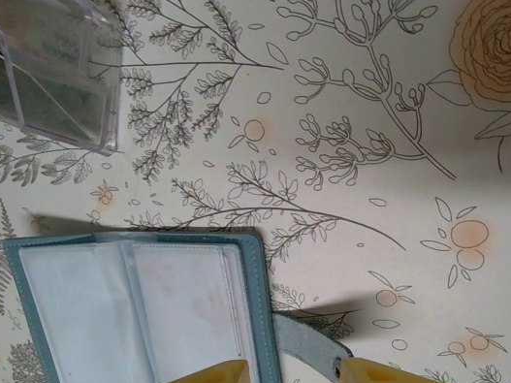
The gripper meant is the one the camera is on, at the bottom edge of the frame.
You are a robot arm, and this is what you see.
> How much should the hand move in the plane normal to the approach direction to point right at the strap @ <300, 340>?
4 mm right / 48 mm down
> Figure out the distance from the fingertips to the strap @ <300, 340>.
83 mm
